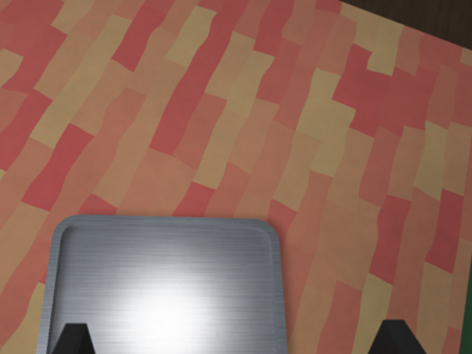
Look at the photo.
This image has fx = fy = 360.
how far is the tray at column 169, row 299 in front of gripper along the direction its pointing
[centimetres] 15.5
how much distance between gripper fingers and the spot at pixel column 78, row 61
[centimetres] 39.1
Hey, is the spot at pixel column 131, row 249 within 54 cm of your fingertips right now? yes
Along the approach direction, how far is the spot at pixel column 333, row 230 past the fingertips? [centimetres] 22.1
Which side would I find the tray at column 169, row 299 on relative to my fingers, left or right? left
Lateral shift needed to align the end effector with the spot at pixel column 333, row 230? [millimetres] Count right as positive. 128
